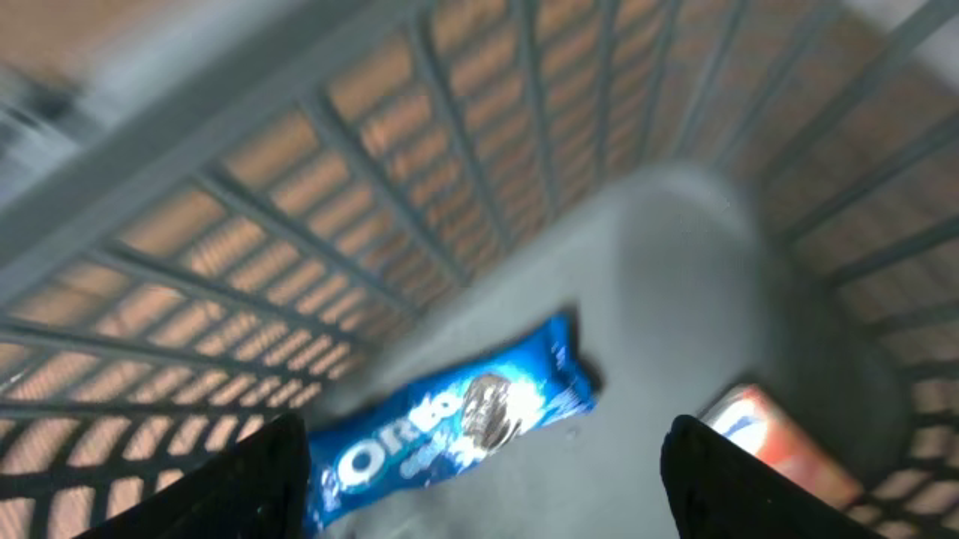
Q1. What's the lateral misalignment of the blue packet at pixel (405, 446) relative to the jaws?
[1] 1.9 inches left [2] 1.9 inches right
A1. [1]

Q2. Moving forward 2 inches along where it's aimed, does the hand stay short of the blue packet at pixel (405, 446)?
[1] Yes [2] No
A2. [1]

